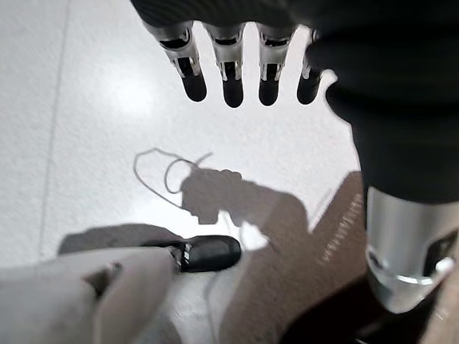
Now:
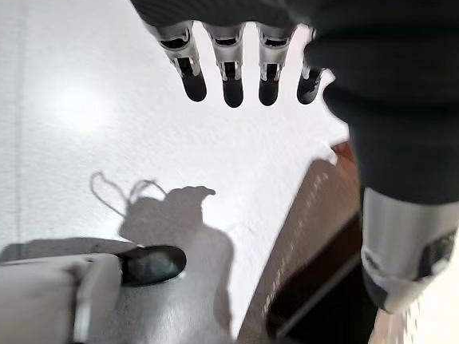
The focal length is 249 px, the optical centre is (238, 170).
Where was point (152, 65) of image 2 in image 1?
hidden
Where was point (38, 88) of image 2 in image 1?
[77, 75]
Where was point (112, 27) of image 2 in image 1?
hidden
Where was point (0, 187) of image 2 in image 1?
[31, 171]
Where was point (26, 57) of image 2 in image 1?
[69, 43]
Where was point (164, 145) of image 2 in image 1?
[192, 142]
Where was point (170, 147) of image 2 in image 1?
[198, 144]
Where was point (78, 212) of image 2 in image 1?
[100, 203]
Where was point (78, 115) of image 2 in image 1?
[111, 104]
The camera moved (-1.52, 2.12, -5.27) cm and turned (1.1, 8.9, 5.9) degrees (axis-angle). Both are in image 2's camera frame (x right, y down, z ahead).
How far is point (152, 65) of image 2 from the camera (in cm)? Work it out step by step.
In image 1: hidden, so can't triangulate
Estimated depth ≈ 59.4 cm
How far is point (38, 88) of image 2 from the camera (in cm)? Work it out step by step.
In image 1: (77, 75)
Lens distortion: small
With the camera's turn undone = (77, 75) rotated by (-1.1, -8.9, -5.9) degrees = (7, 90)
Shift in x = 7 − 38 = -31 px
Pixels from centre = 7 − 238 = -231 px
Depth = (focal length × move right − pixels from centre × move ahead) ÷ shift = (249 × (-1.52) − (-231) × (-5.27)) ÷ (-31) = (-378.48 − 1217.37) ÷ (-31) = -1595.85 ÷ (-31) = 51.5 cm
